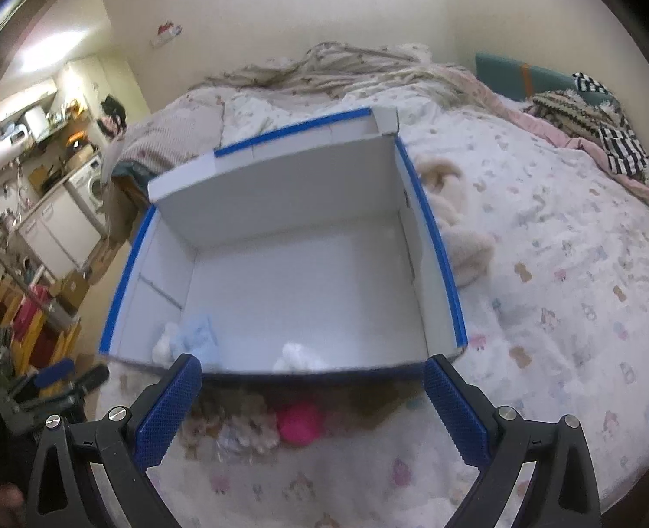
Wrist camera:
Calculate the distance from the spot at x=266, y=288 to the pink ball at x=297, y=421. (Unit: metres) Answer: 0.179 m
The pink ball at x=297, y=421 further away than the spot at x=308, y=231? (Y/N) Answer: N
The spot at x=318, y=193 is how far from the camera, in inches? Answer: 12.9 in
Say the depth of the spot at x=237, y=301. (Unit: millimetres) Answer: 336 mm
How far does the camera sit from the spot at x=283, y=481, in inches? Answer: 7.3 in
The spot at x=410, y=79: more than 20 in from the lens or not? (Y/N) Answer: Y
